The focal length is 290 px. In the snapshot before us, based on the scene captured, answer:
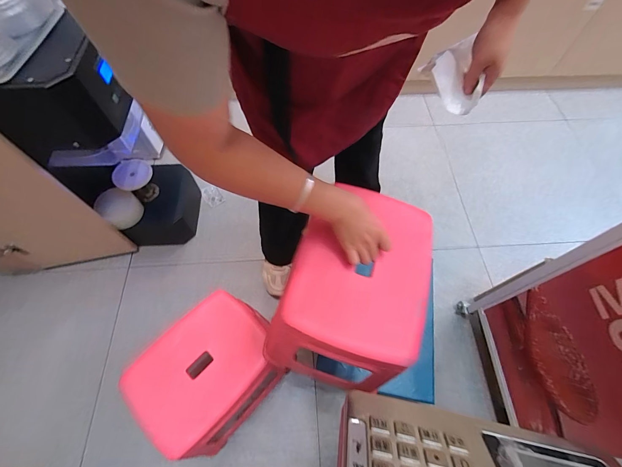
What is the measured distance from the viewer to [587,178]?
4.135ft

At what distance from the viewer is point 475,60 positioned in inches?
16.86

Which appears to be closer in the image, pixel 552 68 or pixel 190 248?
pixel 190 248

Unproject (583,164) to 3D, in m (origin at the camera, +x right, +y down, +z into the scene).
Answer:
(1.217, -0.310, 1.298)

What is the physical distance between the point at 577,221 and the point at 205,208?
5.110 feet

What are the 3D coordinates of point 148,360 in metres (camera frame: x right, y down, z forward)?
(-0.339, 0.266, 0.609)

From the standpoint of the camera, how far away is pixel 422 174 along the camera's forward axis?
1201mm

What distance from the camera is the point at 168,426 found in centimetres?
56.0

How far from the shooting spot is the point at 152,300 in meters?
0.941

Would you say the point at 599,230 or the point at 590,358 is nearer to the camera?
the point at 590,358

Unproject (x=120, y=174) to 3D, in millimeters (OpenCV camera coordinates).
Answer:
(-566, -174, 862)

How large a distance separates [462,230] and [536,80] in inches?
43.65

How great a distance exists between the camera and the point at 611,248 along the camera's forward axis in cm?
46.5

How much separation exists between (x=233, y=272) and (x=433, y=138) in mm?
1034

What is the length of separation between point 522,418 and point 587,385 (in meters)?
0.215

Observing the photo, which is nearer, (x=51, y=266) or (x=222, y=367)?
(x=222, y=367)

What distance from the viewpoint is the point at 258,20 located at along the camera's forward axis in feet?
0.774

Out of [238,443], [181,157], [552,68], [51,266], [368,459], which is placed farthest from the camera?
[552,68]

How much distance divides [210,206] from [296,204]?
811mm

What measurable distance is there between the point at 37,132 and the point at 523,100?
2.034 meters

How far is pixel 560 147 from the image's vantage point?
136.7 centimetres

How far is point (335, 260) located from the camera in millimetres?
464

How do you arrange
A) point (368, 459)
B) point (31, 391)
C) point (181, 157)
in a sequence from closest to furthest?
1. point (368, 459)
2. point (181, 157)
3. point (31, 391)
